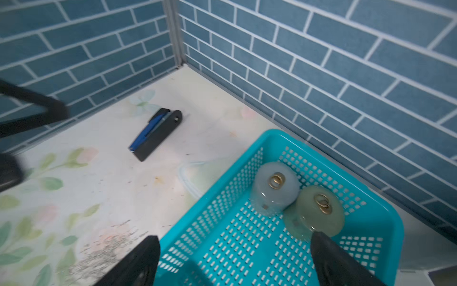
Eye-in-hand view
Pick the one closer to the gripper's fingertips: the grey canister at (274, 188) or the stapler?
the grey canister
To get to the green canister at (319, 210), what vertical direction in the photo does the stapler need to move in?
down
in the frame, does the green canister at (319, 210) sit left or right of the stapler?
right
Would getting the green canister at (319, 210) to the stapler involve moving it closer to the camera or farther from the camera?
farther
